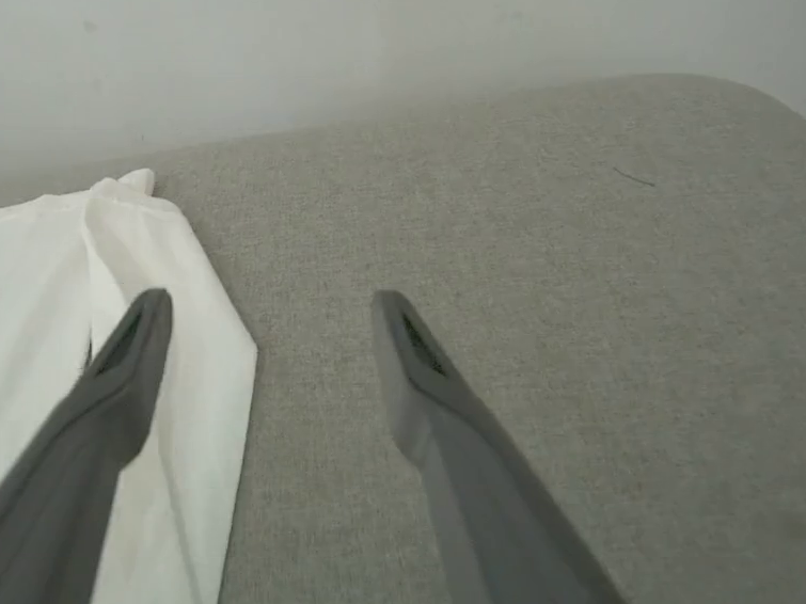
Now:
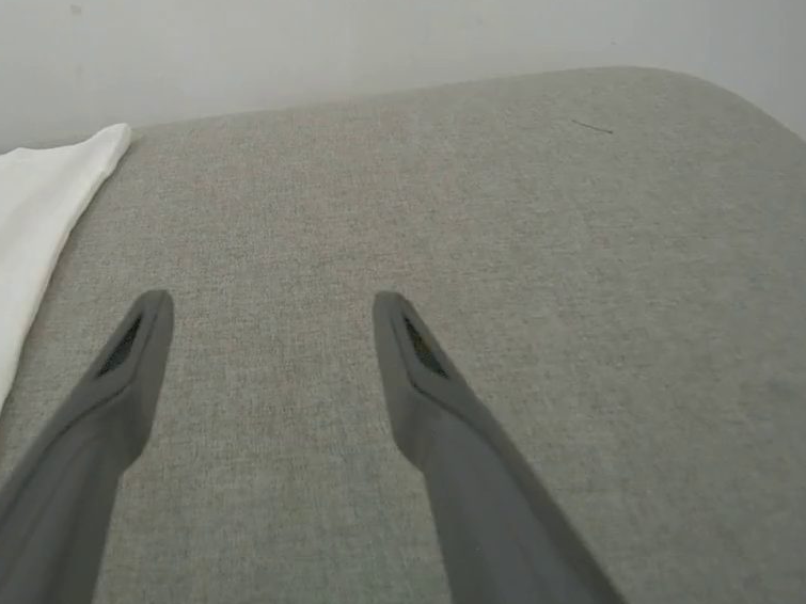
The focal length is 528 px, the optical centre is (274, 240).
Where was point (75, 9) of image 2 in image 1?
[88, 23]
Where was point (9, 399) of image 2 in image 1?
hidden
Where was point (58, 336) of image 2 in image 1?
hidden
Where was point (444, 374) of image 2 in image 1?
on the gripper
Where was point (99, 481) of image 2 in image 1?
on the gripper
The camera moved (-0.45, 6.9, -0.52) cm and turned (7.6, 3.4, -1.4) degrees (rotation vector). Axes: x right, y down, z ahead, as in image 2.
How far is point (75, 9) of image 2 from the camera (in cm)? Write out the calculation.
Same point in image 1: (88, 23)
Lens distortion: small
Without the rotation = (88, 23) rotated by (-7.6, -3.4, 1.4) degrees = (66, 93)
Parallax in y = 93 − 9 = 84 px
Pixels from centre = 93 − 240 = -147 px
Depth = (focal length × move down − pixels from centre × move ahead) / parallax = (528 × 6.9 − (-147) × (-0.52)) / 84 = (3643.2 − 76.44) / 84 = 3566.76 / 84 = 42.5 cm
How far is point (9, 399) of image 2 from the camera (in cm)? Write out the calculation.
Same point in image 1: hidden, so can't triangulate
Depth by eye ≈ 18.7 cm
